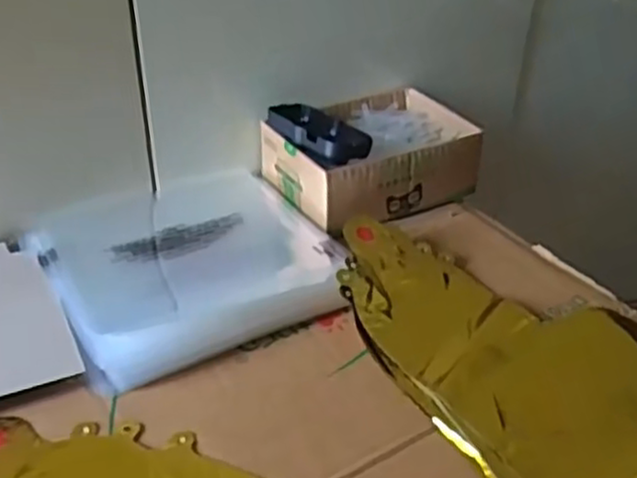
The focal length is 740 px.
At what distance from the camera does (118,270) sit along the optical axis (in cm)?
62.2

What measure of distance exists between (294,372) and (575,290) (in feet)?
0.868

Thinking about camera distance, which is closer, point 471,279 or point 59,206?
point 471,279

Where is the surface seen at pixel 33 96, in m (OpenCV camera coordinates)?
(-0.274, -0.138, 0.729)

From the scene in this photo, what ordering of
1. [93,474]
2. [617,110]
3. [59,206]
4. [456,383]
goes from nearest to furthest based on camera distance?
[93,474]
[456,383]
[59,206]
[617,110]

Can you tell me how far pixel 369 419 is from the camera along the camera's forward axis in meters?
0.507

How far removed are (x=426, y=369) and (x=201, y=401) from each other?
163 millimetres

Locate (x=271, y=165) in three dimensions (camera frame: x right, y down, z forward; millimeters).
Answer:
(-46, -74, 740)

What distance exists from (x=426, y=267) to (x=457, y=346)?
88 millimetres

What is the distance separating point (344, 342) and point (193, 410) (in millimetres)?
125

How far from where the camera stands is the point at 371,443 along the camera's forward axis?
0.492m

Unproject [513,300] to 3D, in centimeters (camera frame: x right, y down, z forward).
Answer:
(16.4, 5.2, 61.6)

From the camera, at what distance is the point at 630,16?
4.286ft

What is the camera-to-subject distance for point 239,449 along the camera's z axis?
48.8cm

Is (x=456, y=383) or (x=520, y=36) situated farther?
(x=520, y=36)

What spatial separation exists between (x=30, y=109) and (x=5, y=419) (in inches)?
13.07

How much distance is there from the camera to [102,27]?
0.758m

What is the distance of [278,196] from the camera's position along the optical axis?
74.5cm

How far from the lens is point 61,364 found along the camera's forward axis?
0.544m

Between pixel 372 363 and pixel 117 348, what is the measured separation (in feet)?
0.600

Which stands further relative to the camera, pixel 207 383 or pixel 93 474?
pixel 207 383

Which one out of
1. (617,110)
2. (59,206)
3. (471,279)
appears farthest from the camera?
(617,110)

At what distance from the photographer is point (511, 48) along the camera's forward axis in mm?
879
